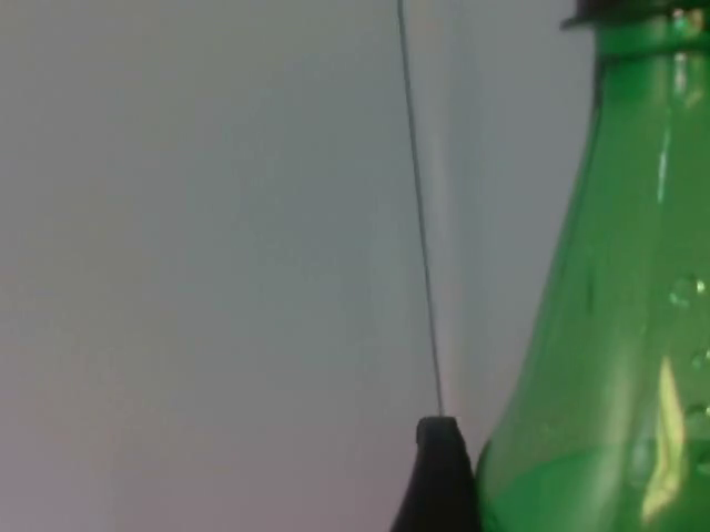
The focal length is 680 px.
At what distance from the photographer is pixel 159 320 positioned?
0.37 meters

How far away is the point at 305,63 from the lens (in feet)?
1.21

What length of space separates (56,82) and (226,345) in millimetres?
159

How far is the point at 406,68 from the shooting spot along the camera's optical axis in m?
0.41

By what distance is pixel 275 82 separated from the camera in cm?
36.4

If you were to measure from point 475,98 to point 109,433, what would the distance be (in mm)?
283

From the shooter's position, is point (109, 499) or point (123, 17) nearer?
point (123, 17)

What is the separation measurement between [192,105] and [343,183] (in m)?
0.09

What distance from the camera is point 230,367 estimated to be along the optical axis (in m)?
0.39

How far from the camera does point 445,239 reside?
16.53 inches

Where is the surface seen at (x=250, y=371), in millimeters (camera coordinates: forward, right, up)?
(392, -63, -54)

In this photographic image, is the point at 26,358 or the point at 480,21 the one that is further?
the point at 480,21

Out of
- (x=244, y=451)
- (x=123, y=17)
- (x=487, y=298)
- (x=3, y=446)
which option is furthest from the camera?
(x=487, y=298)

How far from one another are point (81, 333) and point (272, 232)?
0.369 feet

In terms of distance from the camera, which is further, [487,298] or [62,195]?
[487,298]

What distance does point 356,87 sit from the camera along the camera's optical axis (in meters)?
0.38

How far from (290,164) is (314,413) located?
0.15 metres

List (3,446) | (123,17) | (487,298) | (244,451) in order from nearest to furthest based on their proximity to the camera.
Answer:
(123,17) < (3,446) < (244,451) < (487,298)

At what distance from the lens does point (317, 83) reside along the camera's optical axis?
373mm

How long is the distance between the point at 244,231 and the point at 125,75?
97 millimetres

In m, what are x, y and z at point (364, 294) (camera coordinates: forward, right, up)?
(0.408, 0.003, -0.010)

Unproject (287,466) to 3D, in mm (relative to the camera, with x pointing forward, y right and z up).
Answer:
(404, -42, -111)

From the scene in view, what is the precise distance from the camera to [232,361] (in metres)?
0.39
